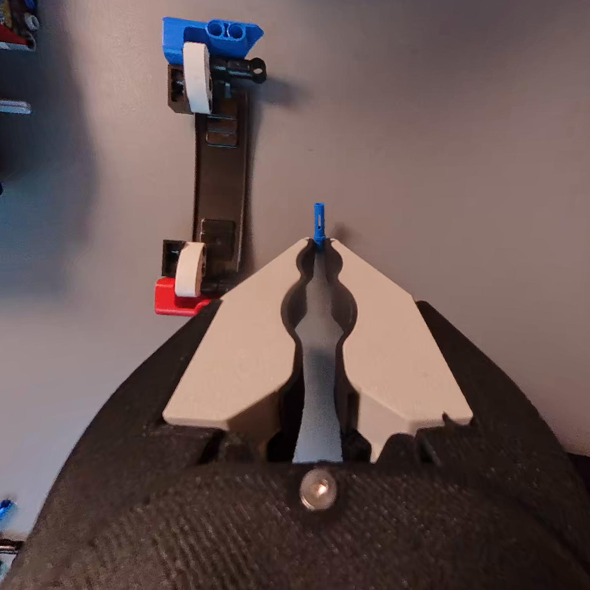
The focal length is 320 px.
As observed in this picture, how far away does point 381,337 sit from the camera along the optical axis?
83mm

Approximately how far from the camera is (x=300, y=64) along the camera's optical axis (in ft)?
0.47

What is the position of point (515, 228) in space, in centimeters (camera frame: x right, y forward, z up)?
(11.6, 15.5, 3.6)

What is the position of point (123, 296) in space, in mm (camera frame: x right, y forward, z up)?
(-81, 161, 0)

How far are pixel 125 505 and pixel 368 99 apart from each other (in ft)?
0.56

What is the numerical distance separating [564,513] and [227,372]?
0.07 metres

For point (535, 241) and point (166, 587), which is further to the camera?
point (535, 241)

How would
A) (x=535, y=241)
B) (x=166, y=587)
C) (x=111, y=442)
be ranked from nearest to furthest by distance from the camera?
(x=166, y=587) → (x=111, y=442) → (x=535, y=241)

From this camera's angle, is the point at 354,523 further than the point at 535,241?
No

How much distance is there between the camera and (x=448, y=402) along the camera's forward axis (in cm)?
6.7

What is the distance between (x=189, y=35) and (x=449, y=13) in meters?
0.12

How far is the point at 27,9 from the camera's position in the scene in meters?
0.14

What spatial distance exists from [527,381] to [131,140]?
9.30 inches

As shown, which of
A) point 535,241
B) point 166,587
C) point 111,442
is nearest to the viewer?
point 166,587

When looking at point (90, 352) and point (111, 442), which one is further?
point (90, 352)

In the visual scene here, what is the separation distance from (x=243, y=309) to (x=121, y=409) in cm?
3.7

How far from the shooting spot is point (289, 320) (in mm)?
98

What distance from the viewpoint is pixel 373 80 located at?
145 millimetres

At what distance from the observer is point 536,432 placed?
6.1cm

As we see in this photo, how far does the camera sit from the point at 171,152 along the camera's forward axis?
15.1 centimetres

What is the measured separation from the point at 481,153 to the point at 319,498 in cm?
16.9

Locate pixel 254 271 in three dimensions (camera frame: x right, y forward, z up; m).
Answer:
(-0.019, 0.159, 0.013)

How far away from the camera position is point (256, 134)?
0.15m
